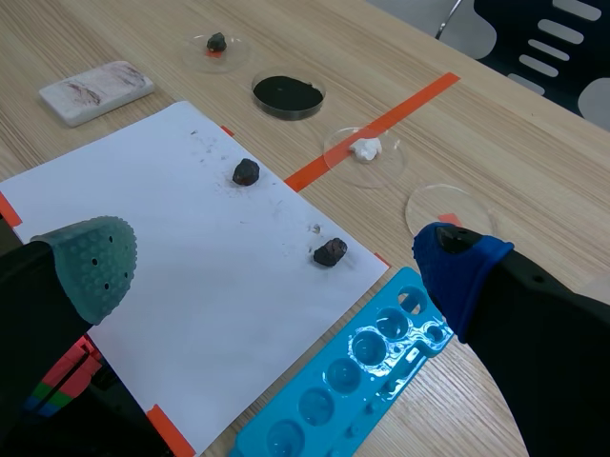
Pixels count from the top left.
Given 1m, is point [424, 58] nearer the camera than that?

yes

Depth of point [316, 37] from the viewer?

about 0.536m

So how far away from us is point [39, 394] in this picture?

about 0.238m

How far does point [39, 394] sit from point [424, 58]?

about 0.576m

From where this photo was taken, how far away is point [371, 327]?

about 0.221m

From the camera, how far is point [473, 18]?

about 1.032m

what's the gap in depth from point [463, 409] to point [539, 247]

about 0.095m

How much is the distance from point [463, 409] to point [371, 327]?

about 0.117m

